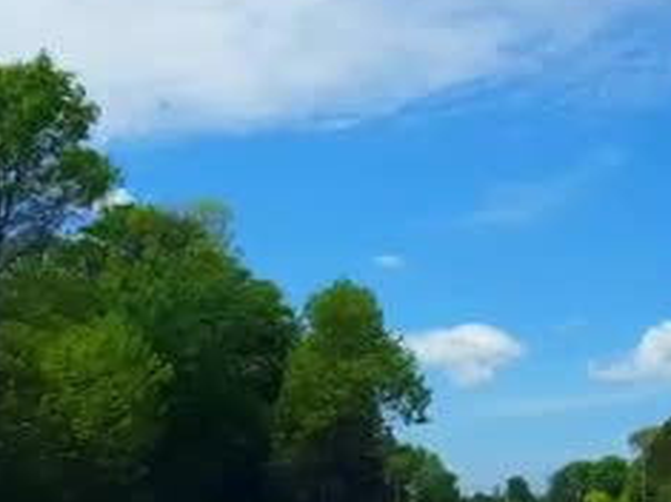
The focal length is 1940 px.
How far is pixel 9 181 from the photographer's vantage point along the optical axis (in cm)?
6903

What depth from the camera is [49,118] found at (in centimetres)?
6859

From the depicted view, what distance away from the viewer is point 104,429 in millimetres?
80709

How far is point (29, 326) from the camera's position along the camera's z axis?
261ft

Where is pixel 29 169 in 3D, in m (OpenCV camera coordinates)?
(-10.62, -2.84, 68.97)

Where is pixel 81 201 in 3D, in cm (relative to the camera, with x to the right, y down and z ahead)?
(-894, -177, 6968)

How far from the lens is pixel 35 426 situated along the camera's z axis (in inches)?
3130

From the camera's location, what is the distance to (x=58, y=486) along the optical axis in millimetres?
81188

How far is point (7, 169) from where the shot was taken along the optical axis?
226 feet

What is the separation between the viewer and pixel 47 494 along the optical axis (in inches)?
3168

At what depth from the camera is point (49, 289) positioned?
75425mm

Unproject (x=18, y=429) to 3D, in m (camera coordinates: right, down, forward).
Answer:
(-12.57, 7.12, 78.69)
